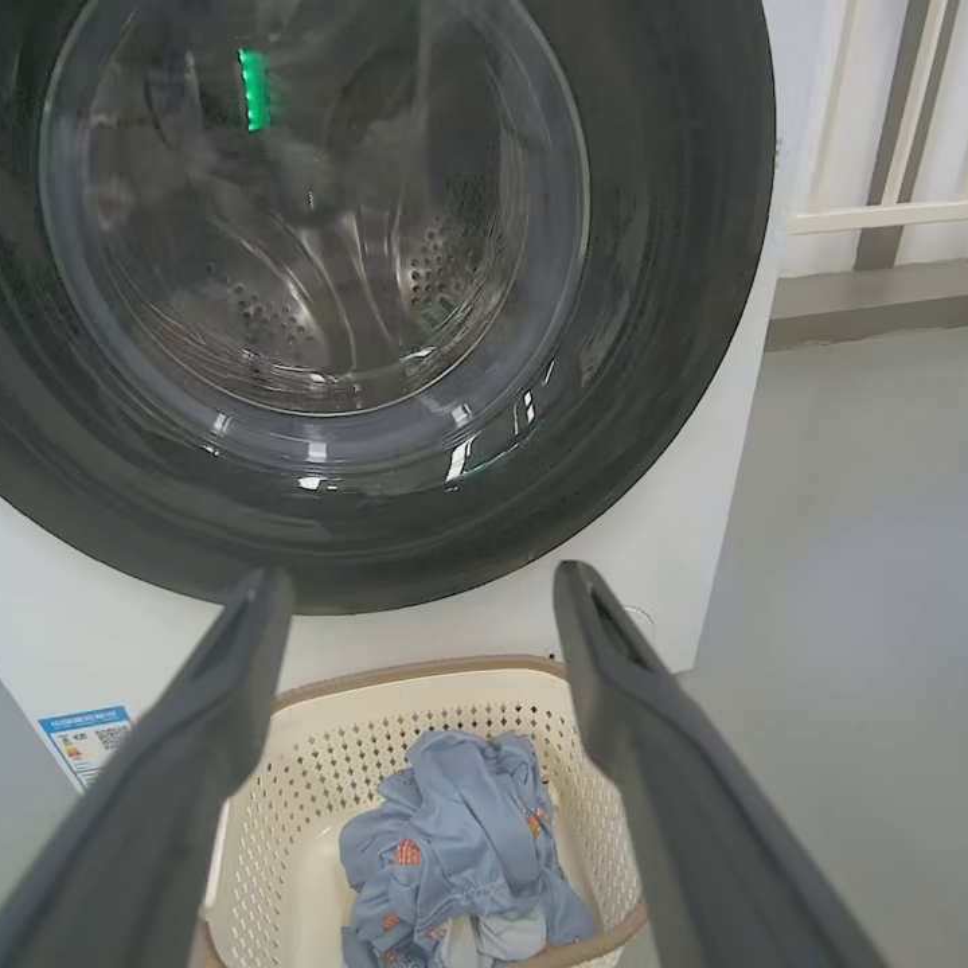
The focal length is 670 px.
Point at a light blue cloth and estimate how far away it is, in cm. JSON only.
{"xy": [480, 869], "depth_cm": 40.6}
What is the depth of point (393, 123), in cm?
36.7
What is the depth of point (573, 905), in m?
0.447
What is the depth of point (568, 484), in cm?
43.4
